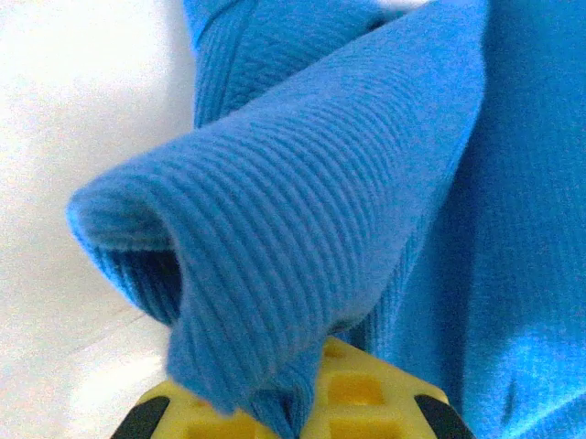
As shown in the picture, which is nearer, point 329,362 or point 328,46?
point 329,362

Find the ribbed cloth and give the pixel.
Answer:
[311,193]

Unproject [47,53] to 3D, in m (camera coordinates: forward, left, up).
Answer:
(0.085, 0.057, 0.040)

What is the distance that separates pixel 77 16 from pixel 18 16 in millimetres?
12

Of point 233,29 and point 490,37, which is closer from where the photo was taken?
point 233,29

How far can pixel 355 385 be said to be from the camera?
0.233 feet

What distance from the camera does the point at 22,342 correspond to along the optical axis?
9.6 centimetres

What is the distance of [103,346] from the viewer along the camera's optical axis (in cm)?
10.6

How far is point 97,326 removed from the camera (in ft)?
0.340

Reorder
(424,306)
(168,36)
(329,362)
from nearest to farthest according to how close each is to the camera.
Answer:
(329,362), (168,36), (424,306)

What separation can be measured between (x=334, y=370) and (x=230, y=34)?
0.084 metres

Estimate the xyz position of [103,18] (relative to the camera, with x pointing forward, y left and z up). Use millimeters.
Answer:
(88, 46, 50)

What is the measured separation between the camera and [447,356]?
0.382 feet

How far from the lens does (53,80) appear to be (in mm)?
86

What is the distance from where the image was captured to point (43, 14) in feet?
0.272

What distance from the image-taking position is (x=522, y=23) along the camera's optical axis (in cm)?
12.4
